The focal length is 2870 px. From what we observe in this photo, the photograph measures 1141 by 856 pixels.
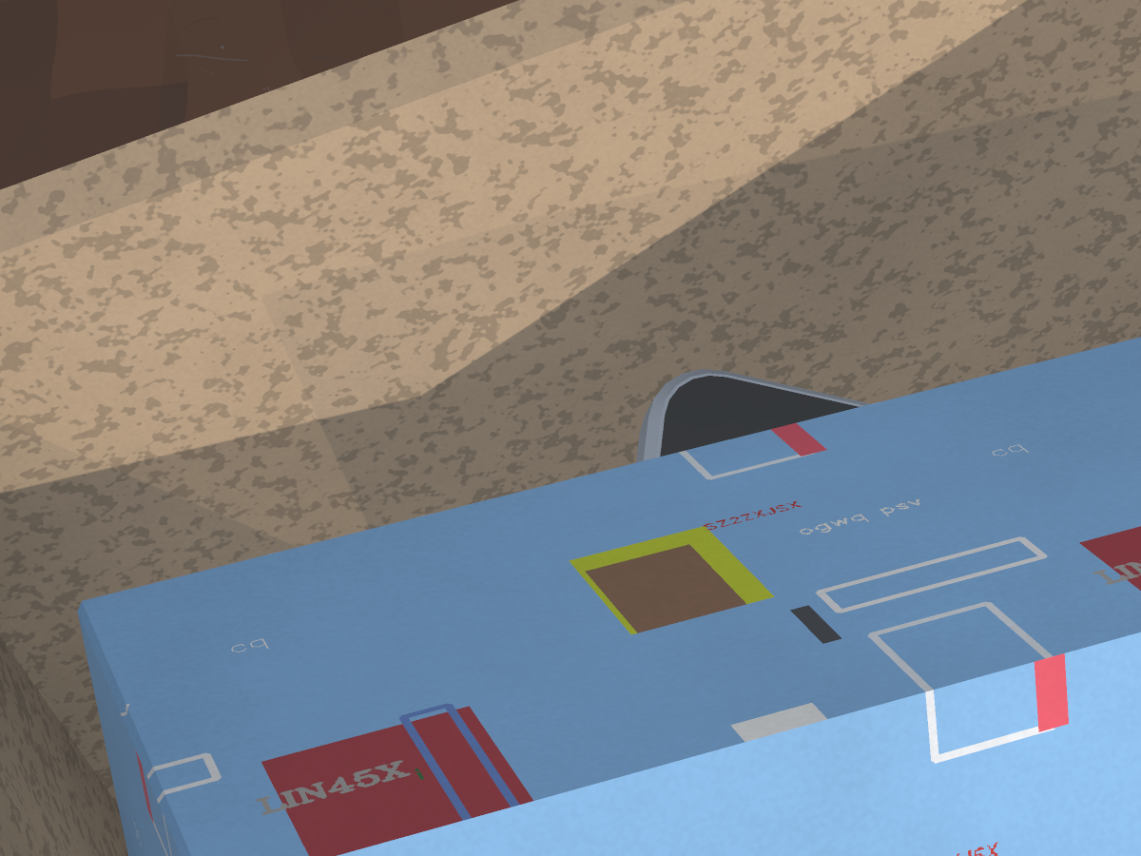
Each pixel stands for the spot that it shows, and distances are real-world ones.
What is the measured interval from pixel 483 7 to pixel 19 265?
0.252 m

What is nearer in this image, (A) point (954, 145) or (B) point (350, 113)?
(B) point (350, 113)

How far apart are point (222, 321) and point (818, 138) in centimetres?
9.0

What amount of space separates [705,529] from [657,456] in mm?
79

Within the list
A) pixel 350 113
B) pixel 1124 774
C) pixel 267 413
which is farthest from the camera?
pixel 267 413

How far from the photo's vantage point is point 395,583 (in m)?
0.322

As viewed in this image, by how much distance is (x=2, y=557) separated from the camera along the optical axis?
0.434m

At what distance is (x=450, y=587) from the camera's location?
319 mm

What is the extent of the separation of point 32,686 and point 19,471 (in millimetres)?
55

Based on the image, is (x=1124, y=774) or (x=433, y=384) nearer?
(x=1124, y=774)

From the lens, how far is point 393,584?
12.67 inches

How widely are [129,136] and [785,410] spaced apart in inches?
9.79

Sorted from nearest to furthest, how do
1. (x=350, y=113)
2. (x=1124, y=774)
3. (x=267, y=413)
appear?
1. (x=1124, y=774)
2. (x=350, y=113)
3. (x=267, y=413)

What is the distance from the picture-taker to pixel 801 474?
0.336m

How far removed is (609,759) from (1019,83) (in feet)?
0.572

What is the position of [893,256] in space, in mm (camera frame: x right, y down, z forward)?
(50, -27, 444)

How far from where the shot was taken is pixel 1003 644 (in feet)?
0.956

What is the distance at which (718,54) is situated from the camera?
39.5 centimetres

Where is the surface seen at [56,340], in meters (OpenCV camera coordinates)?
(-0.071, -0.012, 0.399)

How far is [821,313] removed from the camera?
450 millimetres

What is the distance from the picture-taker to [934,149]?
1.399ft

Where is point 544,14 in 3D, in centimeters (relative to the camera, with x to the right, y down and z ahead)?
(-0.4, -5.6, 38.8)
